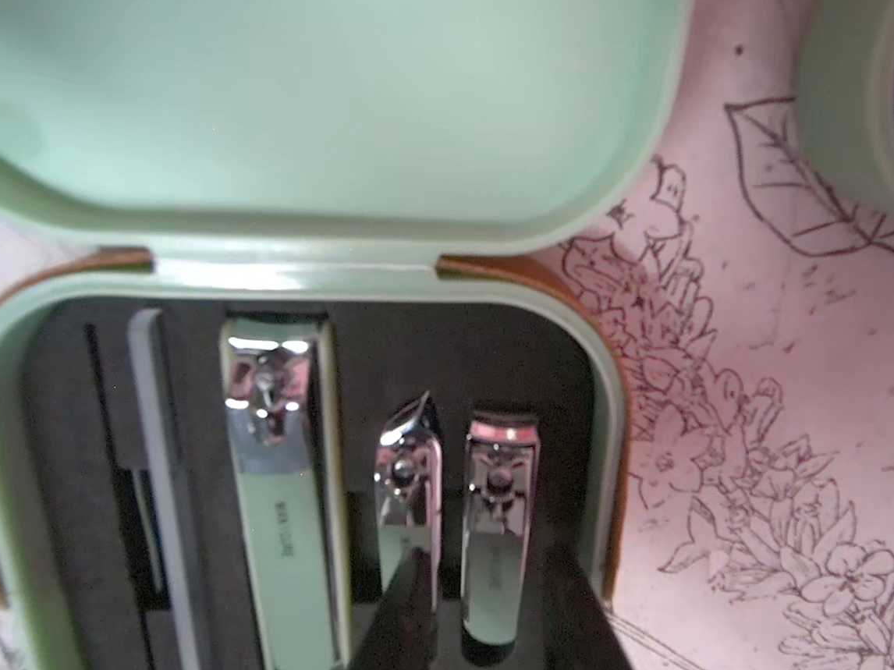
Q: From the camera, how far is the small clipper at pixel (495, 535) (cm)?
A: 10.3 centimetres
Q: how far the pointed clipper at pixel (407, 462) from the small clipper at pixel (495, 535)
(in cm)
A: 2.3 centimetres
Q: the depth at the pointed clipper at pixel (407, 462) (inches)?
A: 3.8 inches
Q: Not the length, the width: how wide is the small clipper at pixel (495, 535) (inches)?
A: 0.5 inches
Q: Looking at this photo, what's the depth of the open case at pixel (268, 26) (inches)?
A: 3.0 inches
